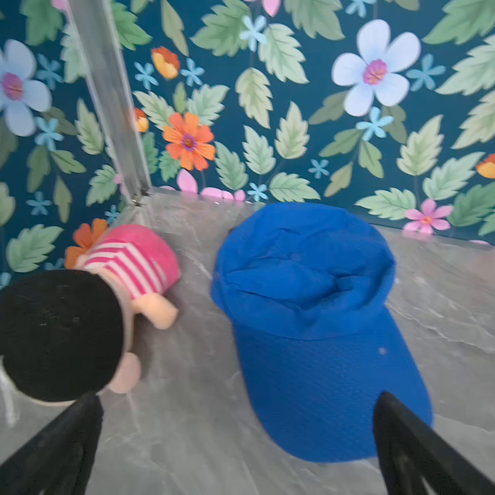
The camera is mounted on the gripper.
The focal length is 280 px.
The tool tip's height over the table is 158 millimetres.
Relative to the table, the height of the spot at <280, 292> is 31 millimetres.
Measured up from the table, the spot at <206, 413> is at 0 millimetres.
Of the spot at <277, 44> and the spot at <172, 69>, the spot at <277, 44> is higher.
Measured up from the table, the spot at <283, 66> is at 183 millimetres.
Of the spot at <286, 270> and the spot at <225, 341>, the spot at <286, 270> is higher.
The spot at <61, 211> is 33 millimetres above the table.
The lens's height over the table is 259 millimetres.
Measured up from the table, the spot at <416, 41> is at 212 millimetres.
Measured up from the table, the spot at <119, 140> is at 71 millimetres.
